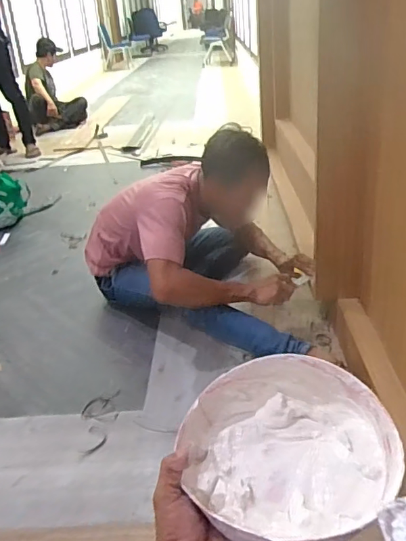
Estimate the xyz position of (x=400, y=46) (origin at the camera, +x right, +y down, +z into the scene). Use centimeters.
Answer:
(37.5, -42.8, 90.1)

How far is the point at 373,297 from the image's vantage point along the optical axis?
1.236m

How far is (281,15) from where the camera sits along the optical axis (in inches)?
84.69

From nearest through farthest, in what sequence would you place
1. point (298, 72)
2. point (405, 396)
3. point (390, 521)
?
1. point (390, 521)
2. point (405, 396)
3. point (298, 72)

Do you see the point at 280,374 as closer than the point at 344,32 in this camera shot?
Yes

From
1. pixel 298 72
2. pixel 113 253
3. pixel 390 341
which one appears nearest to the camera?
pixel 390 341

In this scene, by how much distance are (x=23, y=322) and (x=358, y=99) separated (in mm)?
1236

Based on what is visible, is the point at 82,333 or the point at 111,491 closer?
the point at 111,491

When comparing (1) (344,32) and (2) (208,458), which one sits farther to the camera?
(1) (344,32)

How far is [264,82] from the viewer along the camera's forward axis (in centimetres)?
245.6

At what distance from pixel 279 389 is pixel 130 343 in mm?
926

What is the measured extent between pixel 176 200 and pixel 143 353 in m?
0.452

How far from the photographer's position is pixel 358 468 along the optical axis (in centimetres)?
50.9

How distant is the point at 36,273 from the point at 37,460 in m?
0.911

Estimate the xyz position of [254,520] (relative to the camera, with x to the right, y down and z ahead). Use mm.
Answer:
(52, 246, 506)

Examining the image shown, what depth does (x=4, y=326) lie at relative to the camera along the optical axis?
1.658m

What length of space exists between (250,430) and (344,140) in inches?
32.33

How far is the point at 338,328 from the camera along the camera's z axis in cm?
137.2

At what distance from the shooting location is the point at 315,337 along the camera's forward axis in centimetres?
143.9

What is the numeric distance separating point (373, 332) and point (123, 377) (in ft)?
2.165

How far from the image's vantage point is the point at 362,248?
125.8 centimetres

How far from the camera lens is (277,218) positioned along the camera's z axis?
2.127 m

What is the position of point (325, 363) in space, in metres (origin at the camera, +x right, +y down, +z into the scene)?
(0.140, 0.105, 0.569)
